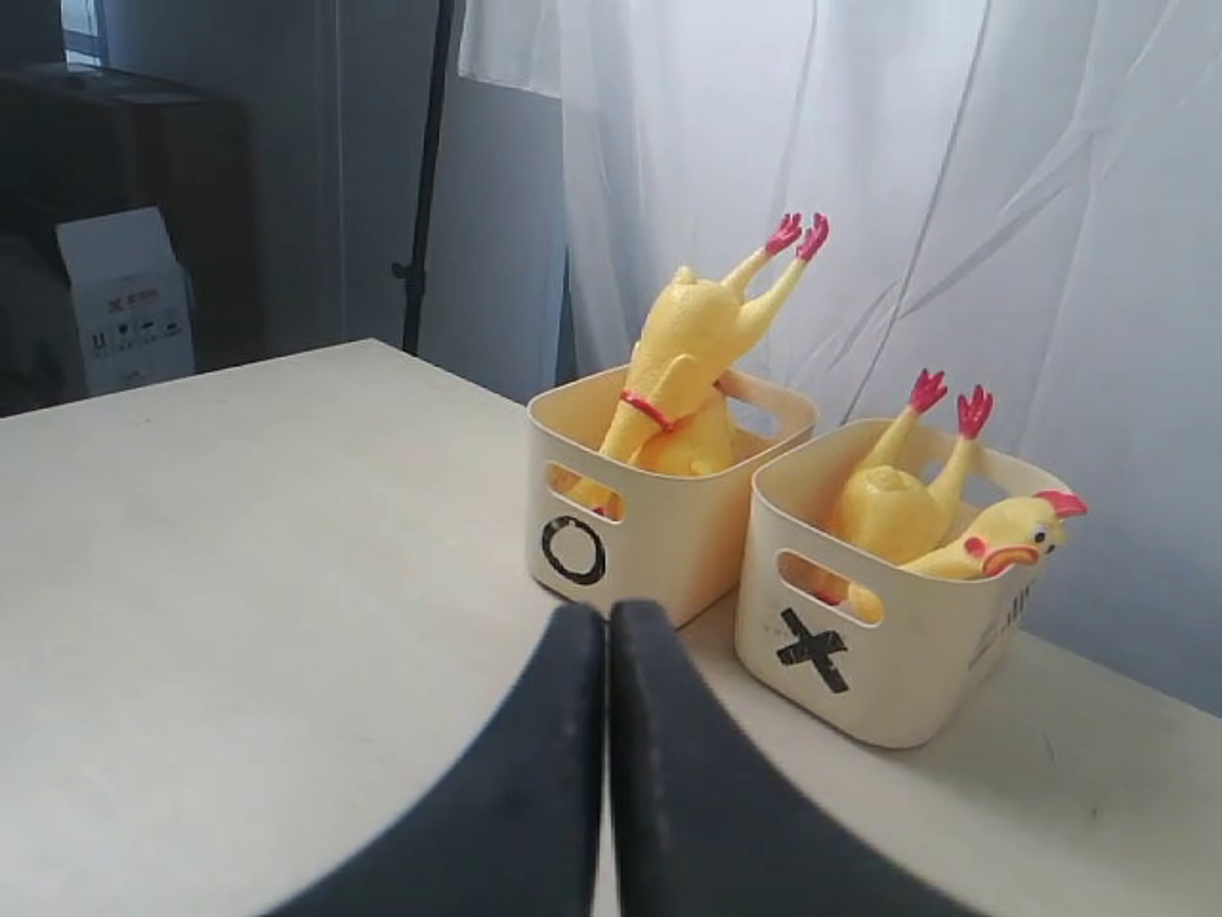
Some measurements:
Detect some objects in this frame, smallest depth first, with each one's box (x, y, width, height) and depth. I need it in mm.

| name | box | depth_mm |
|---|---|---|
| yellow rubber chicken | [848, 491, 240, 132] | 602 |
| beige plastic basket | [735, 420, 332, 329] | 612 |
| beige plastic basket | [525, 365, 292, 262] | 675 |
| yellow rubber chicken | [811, 371, 182, 231] | 721 |
| yellow rubber chicken | [567, 214, 264, 300] | 760 |
| translucent plastic curtain | [527, 0, 695, 713] | 841 |
| black pole | [391, 0, 63, 355] | 1360 |

